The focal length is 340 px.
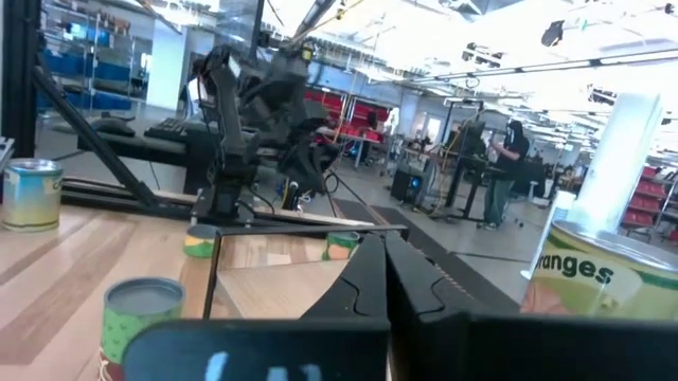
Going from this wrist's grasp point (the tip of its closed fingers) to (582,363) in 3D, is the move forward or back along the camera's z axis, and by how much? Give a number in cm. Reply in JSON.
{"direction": "back", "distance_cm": 7.4}

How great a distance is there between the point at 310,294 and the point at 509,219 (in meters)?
5.220

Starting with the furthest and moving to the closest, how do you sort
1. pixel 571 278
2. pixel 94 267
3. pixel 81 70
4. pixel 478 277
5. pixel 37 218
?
pixel 81 70
pixel 478 277
pixel 37 218
pixel 94 267
pixel 571 278

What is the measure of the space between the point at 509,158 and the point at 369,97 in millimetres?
2076

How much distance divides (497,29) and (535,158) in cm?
180.0

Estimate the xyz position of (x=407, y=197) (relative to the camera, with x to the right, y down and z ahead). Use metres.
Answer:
(0.884, 0.067, 4.726)

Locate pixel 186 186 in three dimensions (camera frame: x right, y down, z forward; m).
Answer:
(-0.507, -0.019, 1.117)

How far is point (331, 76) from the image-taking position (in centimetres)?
481.5

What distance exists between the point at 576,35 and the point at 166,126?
15.295 feet

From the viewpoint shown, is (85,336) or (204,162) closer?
(85,336)

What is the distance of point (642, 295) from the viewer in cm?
17.2

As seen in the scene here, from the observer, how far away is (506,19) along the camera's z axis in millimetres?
4345

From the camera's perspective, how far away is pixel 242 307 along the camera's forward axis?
21.8 cm

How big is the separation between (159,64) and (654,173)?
234.69 inches

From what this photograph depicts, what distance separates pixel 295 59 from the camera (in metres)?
0.544

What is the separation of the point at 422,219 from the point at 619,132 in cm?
229.8

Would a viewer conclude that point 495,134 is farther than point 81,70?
Yes

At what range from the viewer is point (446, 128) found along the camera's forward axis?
4994 millimetres

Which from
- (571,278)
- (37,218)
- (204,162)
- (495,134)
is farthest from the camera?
(495,134)

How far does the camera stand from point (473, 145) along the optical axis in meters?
4.703

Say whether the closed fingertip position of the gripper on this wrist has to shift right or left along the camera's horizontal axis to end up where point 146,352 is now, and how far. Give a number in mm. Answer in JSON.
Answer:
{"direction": "left", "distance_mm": 31}

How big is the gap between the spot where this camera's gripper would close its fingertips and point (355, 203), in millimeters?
3957

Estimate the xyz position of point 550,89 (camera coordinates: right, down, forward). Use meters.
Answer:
(2.790, -1.387, 4.591)

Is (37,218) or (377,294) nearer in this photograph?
(377,294)

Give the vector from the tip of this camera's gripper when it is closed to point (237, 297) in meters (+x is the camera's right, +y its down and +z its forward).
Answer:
(-0.080, 0.051, 0.118)

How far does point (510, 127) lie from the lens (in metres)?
4.626

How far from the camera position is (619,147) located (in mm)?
3672
